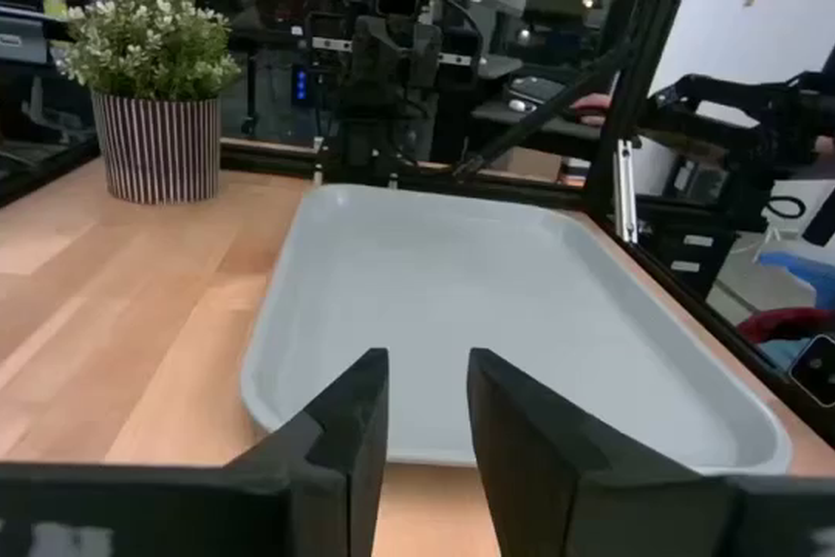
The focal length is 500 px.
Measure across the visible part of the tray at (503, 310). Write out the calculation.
Physical size ≈ 35.2 cm
Edges: (262, 310), (723, 364)
Size in pixels = √((723 − 262)² + (364 − 310)²) = 464 px
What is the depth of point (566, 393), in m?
0.358
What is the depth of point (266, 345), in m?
0.325
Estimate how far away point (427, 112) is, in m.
0.693
